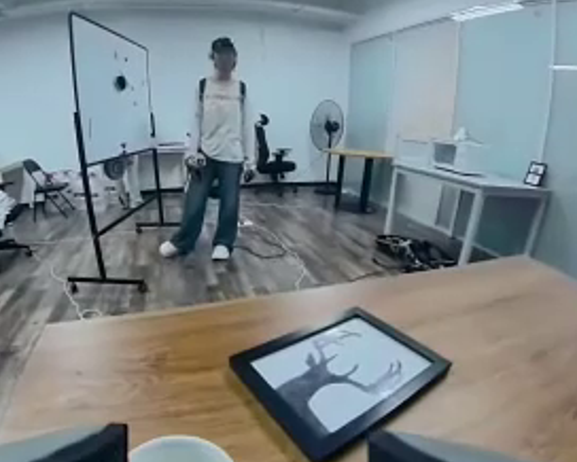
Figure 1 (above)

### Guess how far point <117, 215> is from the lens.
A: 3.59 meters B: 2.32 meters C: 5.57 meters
A

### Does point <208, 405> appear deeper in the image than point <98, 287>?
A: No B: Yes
A

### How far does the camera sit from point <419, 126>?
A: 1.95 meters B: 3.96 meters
B

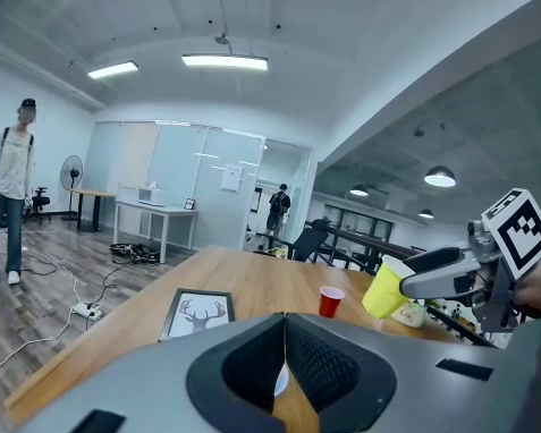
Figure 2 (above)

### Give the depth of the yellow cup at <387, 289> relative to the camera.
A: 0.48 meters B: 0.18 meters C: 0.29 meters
B

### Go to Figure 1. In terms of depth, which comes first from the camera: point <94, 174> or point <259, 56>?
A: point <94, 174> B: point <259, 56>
A

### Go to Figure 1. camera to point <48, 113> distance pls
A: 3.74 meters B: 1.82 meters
A

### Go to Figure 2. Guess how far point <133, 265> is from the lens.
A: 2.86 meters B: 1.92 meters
B

